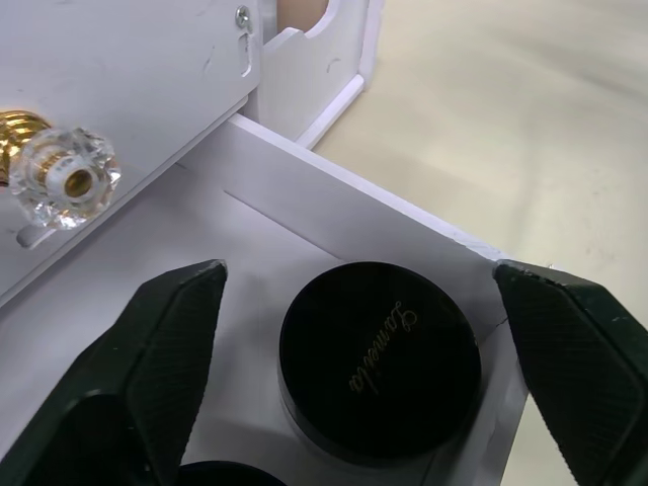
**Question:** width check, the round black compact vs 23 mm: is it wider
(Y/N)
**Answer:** Y.

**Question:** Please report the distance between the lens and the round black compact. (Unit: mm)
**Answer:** Roughly 85 mm.

